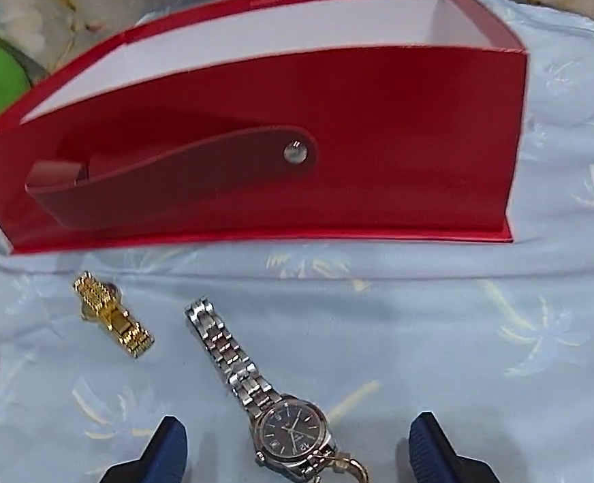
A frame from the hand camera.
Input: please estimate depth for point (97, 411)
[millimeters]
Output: 149
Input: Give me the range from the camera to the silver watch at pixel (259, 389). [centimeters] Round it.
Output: 14
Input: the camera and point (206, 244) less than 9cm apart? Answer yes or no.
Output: no
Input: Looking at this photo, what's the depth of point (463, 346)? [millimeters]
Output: 144
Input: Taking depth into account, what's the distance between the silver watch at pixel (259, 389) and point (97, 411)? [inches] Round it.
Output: 3
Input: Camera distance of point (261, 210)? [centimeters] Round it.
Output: 20
